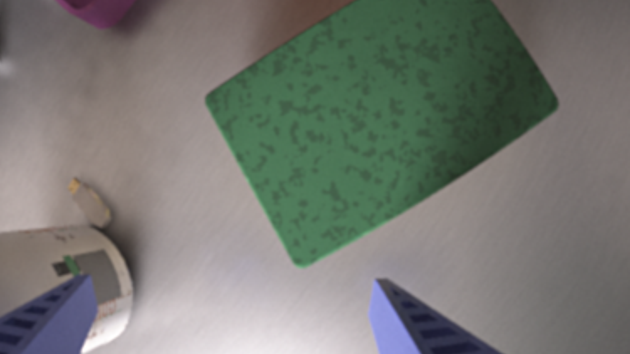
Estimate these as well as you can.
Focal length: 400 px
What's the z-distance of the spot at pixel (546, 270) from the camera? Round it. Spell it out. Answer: sixteen centimetres
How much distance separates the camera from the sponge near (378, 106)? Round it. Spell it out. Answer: thirteen centimetres
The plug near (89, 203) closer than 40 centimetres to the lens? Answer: yes
